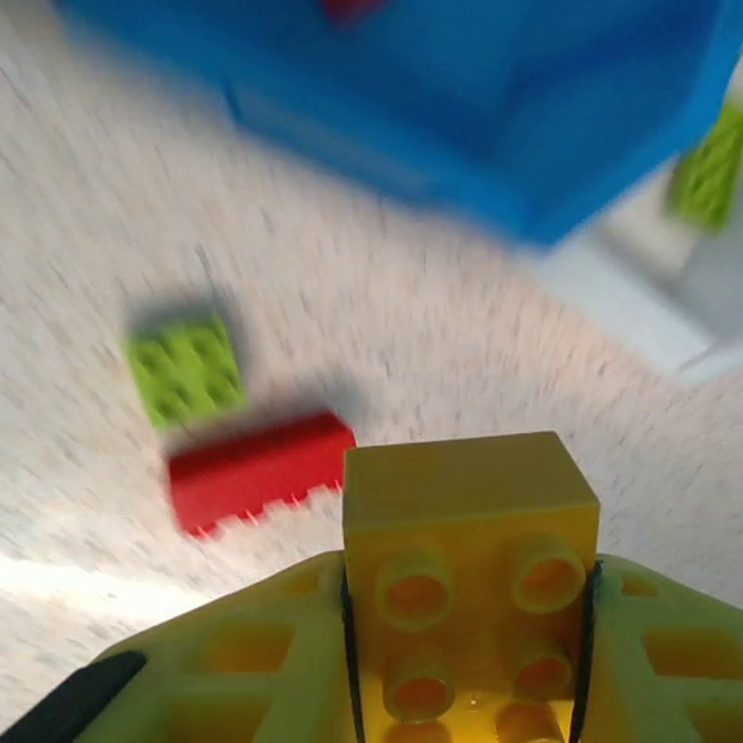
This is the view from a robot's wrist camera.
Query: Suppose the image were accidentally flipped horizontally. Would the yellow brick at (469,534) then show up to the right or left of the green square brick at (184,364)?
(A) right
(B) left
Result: B
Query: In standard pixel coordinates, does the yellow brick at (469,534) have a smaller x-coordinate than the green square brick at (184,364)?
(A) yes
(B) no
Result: B
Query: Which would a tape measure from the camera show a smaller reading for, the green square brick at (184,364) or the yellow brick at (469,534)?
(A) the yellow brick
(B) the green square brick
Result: A
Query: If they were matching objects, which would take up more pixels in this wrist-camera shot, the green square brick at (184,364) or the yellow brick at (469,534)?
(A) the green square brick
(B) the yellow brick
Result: B
